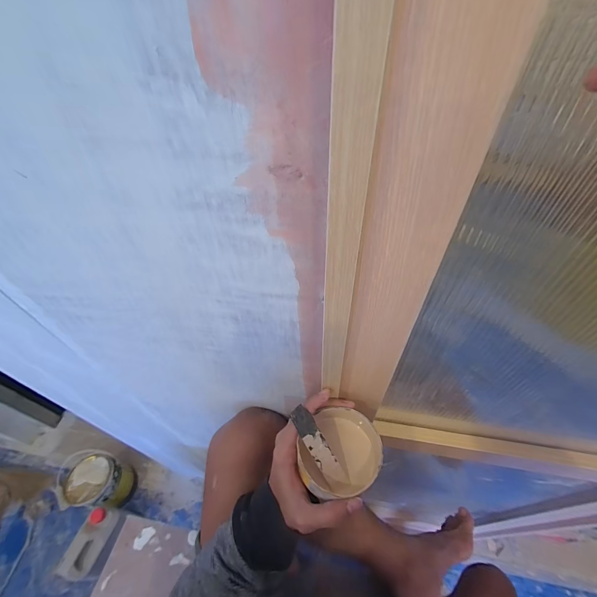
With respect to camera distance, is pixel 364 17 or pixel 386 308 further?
pixel 386 308

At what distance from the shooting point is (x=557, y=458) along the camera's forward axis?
15.98 inches

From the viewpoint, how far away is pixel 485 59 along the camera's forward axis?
0.363 feet

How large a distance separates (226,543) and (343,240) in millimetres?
362

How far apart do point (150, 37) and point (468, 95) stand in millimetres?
142

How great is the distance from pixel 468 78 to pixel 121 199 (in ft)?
0.69

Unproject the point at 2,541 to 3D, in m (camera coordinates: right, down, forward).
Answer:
(-1.049, 0.861, 1.014)

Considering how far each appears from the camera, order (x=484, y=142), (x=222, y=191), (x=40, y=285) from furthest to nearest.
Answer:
(x=40, y=285) → (x=222, y=191) → (x=484, y=142)

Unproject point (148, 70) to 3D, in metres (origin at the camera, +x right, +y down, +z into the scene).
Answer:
(-0.073, -0.111, 0.140)

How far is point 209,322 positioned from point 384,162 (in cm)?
22.3

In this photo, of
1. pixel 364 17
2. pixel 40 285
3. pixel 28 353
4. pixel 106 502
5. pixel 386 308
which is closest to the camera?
pixel 364 17

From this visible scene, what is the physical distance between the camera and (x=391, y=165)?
14.5 cm

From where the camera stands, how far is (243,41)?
12.7cm

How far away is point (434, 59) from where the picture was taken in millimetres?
113

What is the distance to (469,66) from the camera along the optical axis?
0.370 ft

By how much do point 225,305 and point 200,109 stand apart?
0.16 metres

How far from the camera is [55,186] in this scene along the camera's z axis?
204 millimetres

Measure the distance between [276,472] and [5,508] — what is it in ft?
4.83

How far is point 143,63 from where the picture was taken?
0.14 m

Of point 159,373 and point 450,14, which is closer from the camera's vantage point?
point 450,14

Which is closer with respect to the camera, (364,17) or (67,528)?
(364,17)

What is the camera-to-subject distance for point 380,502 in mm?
1008

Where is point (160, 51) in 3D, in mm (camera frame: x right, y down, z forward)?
(-64, -114, 134)
